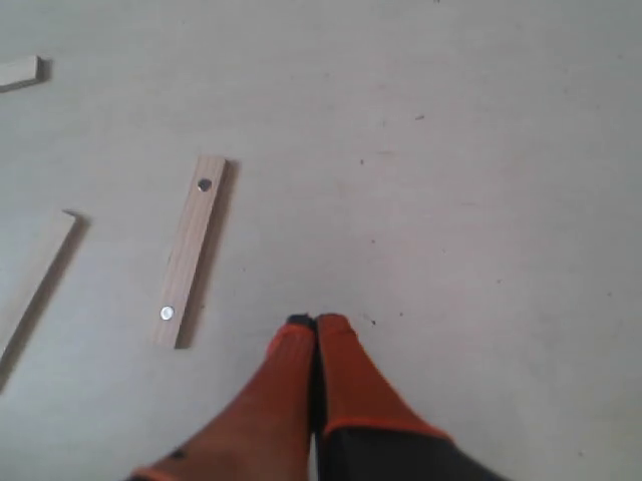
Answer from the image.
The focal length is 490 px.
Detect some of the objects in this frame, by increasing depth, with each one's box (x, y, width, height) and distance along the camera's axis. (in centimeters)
1. wooden block: [153, 156, 73, 192]; 28.1 cm
2. wooden block: [0, 211, 76, 161]; 29.9 cm

